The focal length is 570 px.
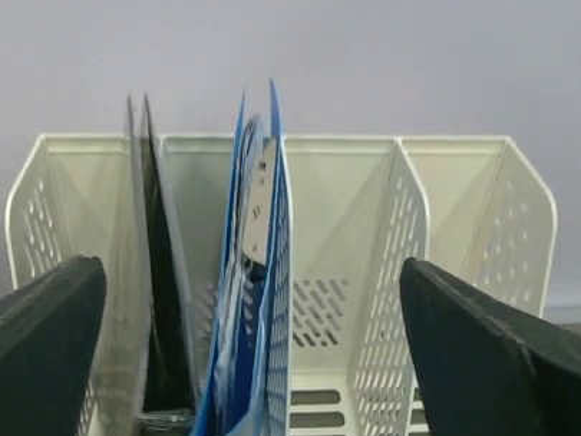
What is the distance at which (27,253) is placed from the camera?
341 millimetres

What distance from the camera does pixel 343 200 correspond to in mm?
393

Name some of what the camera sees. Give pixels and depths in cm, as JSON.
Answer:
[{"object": "dark folder", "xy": [154, 290], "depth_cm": 21.1}, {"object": "blue folder", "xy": [261, 333], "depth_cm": 18.0}]

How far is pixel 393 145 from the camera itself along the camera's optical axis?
370 mm

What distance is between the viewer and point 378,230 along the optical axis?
414 millimetres

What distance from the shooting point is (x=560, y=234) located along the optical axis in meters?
0.61

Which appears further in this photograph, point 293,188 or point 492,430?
point 293,188

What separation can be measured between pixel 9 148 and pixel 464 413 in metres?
0.47

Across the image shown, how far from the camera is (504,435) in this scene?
0.303 ft

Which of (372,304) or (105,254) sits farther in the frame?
(372,304)

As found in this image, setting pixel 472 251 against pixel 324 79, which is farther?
pixel 324 79

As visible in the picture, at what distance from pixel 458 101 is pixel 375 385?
0.834 feet

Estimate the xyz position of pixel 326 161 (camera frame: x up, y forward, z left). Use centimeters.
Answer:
(3.7, 37.3, -2.3)

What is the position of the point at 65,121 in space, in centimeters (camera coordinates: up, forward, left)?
(8.3, 47.0, 19.2)

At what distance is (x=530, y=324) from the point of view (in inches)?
3.99

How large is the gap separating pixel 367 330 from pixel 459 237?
0.363 feet

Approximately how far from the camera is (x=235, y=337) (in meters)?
0.18

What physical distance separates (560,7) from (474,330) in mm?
444
